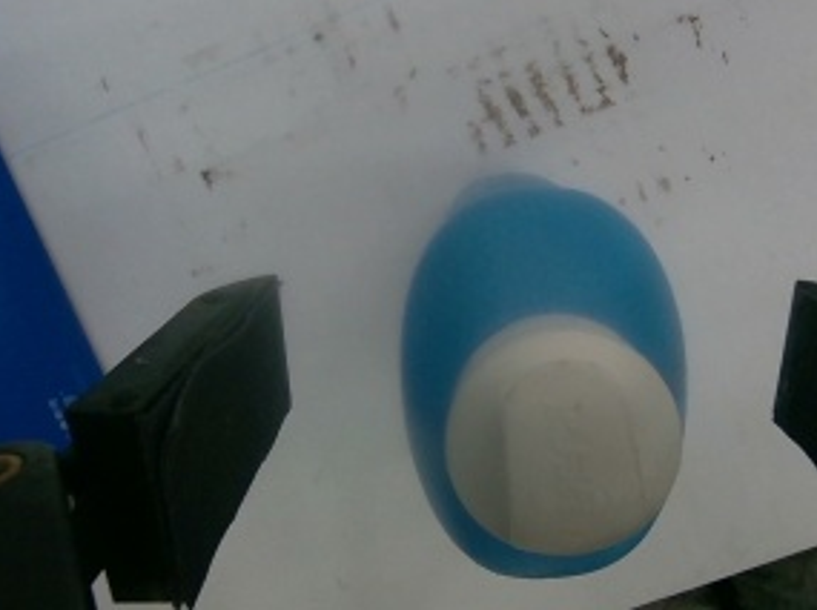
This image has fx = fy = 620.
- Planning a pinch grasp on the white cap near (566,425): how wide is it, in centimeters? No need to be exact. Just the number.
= 3
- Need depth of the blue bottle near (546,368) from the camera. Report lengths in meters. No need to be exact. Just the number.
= 0.08
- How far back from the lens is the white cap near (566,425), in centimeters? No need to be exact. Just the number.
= 8
